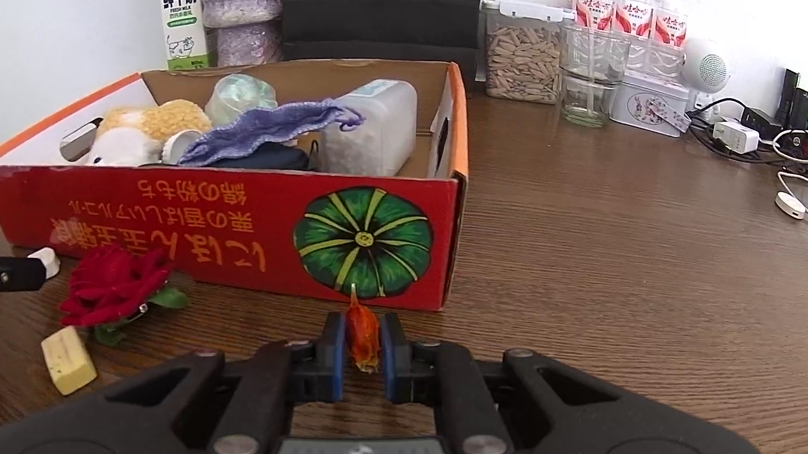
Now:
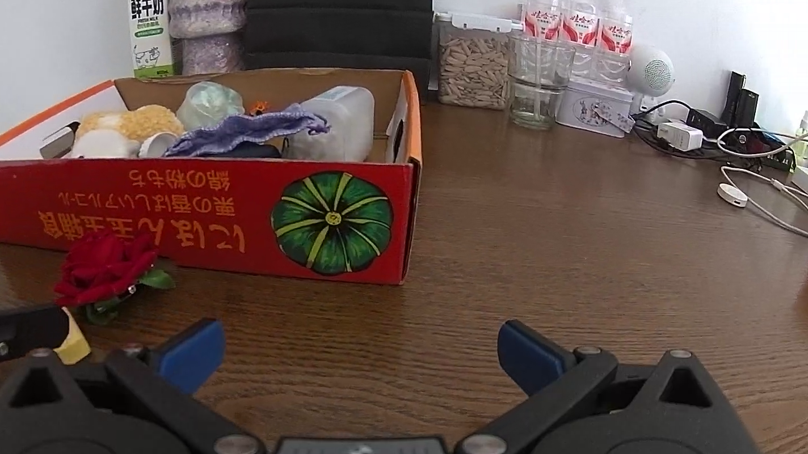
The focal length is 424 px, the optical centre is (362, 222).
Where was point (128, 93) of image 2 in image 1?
[156, 86]
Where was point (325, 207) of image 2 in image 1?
[355, 226]
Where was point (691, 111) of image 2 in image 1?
[746, 110]
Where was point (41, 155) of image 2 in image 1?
[61, 155]
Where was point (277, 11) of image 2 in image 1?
out of view
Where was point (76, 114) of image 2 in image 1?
[101, 109]
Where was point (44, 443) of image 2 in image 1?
on the gripper
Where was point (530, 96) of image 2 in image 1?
[583, 90]
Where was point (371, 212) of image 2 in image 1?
[408, 234]
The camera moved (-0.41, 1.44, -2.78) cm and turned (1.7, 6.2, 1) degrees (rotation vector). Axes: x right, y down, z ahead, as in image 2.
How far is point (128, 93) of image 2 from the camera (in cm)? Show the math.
Same point in image 1: (156, 86)
Lens distortion: too large to triangulate
Depth by eye: about 40.4 cm
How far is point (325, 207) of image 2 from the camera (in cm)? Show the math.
Same point in image 1: (355, 226)
Lens distortion: small
Corrected for the turn = (355, 226) rotated by (-1.7, -6.2, -1) degrees = (309, 239)
Disparity in y = 239 - 207 = 32 px
Pixels from centre = 239 - 222 = 17 px
Depth = (focal length * move down - pixels from centre * move ahead) / disparity = (424 * 1.44 - 17 * (-2.78)) / 32 = (610.56 - (-47.26)) / 32 = 657.82 / 32 = 20.6 cm
